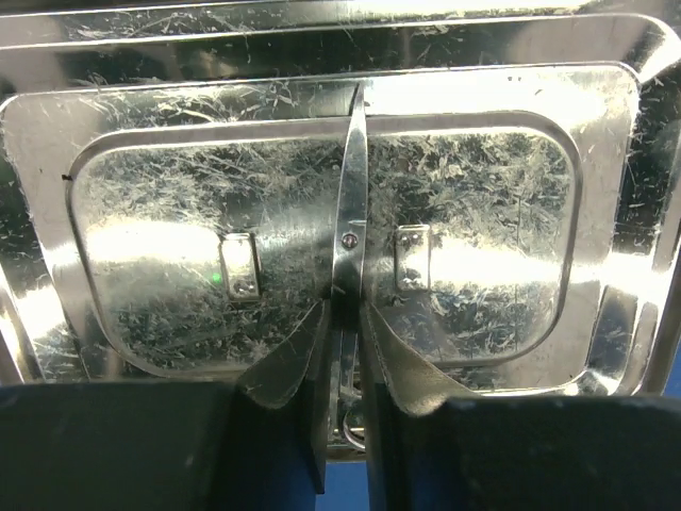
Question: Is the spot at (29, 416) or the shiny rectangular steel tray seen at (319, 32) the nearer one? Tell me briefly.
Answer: The spot at (29, 416) is in front.

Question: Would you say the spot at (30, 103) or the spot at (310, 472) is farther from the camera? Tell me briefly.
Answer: Farther: the spot at (30, 103)

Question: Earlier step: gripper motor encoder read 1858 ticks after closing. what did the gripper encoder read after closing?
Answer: 1858 ticks

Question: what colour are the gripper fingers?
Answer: The gripper fingers are black.

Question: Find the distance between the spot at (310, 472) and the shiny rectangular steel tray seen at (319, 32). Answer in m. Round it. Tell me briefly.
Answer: Roughly 0.12 m in a straight line.

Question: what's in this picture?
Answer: A closed pair of metal scissors between the gripper fingers, over a scratched shiny metal tray.

